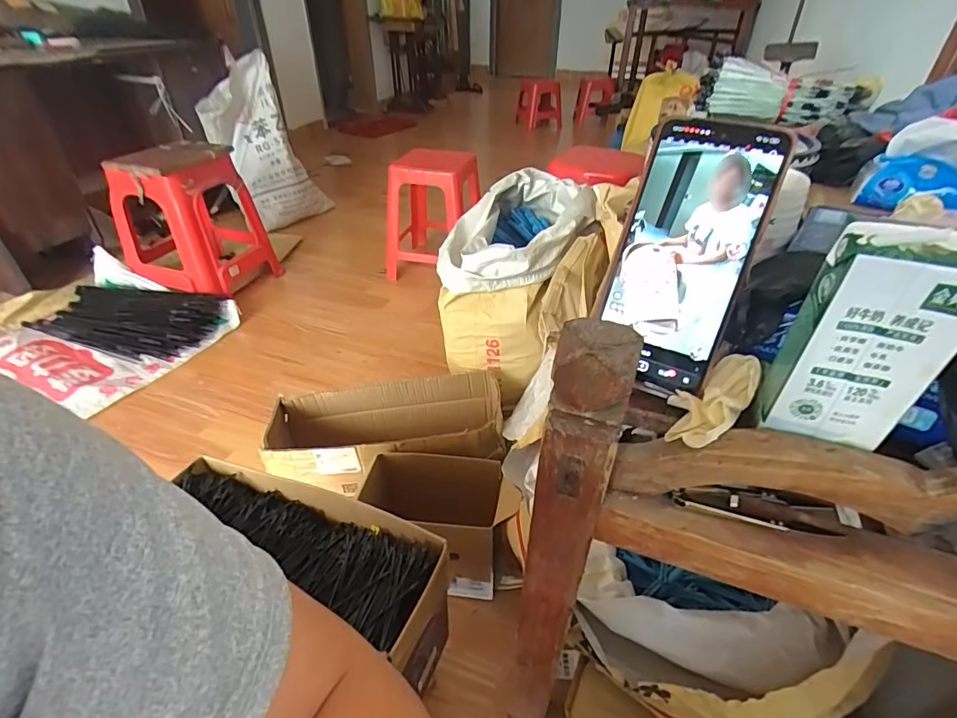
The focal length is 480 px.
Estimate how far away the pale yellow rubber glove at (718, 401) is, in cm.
29.5
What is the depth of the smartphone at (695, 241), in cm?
30.2
